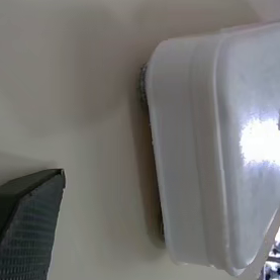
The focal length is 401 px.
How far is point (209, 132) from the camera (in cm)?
11.4
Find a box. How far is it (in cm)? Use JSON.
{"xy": [234, 142], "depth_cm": 11.8}
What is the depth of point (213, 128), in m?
0.113
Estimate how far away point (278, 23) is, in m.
0.171
